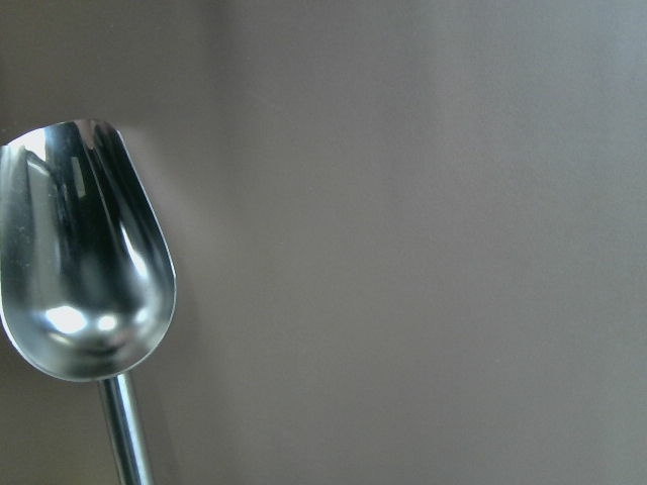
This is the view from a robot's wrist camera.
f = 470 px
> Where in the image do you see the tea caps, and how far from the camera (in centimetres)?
not visible
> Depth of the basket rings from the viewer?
not in this picture
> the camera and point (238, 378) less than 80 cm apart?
yes
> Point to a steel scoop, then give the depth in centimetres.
(86, 264), 26.7 cm
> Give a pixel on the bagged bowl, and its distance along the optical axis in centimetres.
no bagged bowl in this image
